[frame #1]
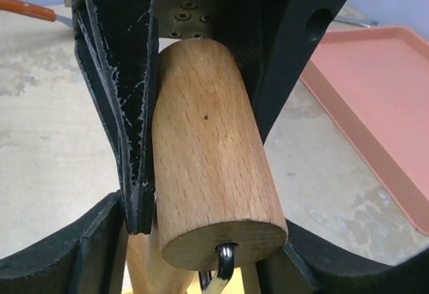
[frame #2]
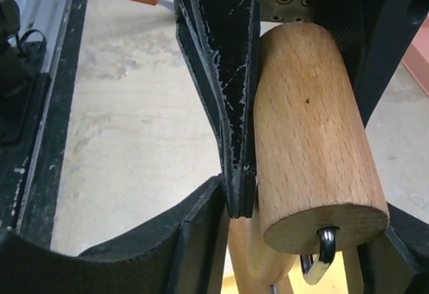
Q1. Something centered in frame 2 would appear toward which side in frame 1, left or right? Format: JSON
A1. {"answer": "left"}

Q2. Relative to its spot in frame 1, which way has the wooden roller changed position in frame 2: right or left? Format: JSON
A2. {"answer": "right"}

